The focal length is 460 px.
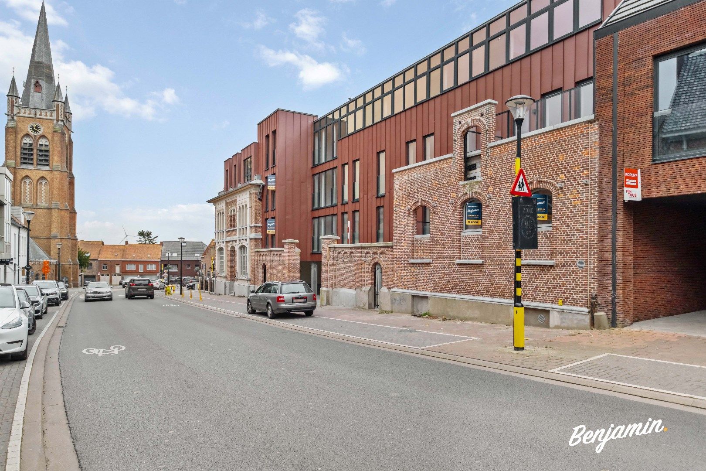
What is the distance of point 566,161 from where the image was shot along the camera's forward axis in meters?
13.1

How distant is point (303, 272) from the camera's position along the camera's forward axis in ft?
117

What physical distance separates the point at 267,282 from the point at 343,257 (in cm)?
497

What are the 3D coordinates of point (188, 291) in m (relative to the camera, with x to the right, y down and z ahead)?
(-20.30, 6.86, 57.19)

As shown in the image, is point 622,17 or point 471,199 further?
point 471,199

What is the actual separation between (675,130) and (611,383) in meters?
7.29

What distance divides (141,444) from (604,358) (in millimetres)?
8221

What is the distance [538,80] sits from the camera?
58.1 feet

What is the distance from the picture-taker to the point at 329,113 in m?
34.2

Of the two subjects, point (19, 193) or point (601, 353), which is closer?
point (601, 353)

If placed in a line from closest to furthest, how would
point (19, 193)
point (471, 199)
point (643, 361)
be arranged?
point (643, 361)
point (471, 199)
point (19, 193)

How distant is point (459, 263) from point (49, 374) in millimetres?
12456

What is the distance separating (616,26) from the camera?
12.7 meters

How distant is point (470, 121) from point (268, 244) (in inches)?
949

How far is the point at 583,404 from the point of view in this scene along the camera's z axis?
20.9 ft

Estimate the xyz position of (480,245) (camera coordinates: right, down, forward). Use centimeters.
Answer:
(437, 33, 1582)

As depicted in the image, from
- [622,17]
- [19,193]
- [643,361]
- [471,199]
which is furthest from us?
[19,193]

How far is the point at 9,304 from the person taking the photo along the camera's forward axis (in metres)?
10.2

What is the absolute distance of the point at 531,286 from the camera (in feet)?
45.4

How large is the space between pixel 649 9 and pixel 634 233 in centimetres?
577

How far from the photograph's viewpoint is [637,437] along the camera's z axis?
517 centimetres

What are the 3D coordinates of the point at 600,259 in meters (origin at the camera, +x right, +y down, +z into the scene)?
(6.59, 0.63, 12.32)

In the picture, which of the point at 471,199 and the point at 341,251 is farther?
the point at 341,251
